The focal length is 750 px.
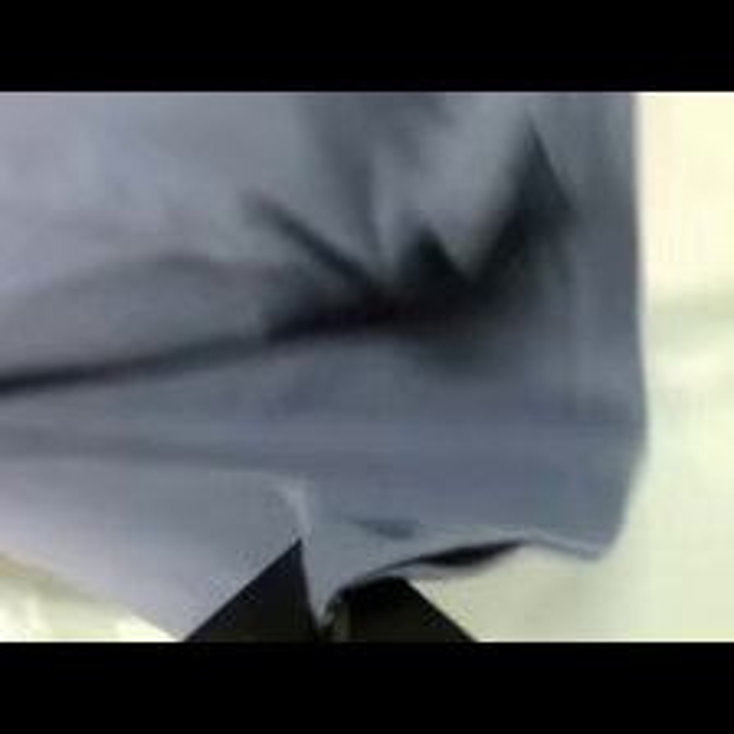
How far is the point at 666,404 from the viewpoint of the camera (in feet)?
0.698

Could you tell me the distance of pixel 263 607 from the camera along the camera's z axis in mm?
145

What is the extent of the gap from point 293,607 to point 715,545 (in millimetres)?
137

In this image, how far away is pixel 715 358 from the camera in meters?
0.200

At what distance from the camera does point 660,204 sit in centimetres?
19.7

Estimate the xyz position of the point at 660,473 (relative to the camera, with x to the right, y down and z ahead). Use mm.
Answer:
(100, 19, 221)

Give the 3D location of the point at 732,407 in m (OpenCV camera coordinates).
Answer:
(0.111, 0.000, 0.202)

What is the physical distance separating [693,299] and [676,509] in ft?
0.204

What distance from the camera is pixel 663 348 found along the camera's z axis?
8.22 inches

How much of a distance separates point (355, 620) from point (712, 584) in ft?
0.421

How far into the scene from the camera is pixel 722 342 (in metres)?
0.198

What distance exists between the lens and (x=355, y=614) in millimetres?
150

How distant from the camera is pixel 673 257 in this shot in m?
0.199

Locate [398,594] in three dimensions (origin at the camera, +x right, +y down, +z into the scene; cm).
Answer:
(1.6, 3.8, 15.2)

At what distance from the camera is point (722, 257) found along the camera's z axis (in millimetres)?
192
